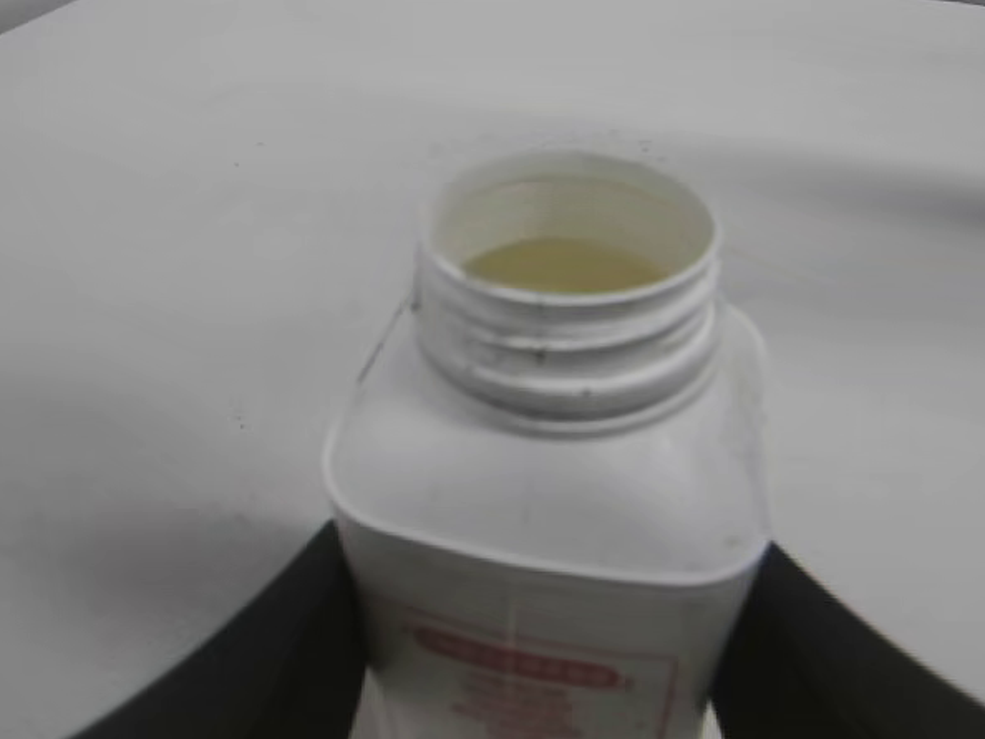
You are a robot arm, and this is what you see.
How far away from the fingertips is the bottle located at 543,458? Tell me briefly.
Straight-line range from the fingertips to the bottle located at 543,458: 3.3 cm.
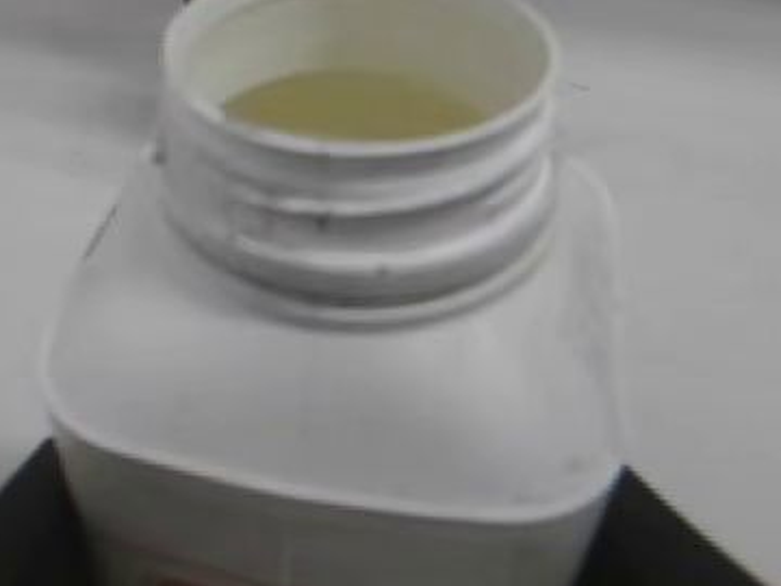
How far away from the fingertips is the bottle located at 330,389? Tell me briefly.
Straight-line range from the fingertips to the bottle located at 330,389: 3.3 cm.
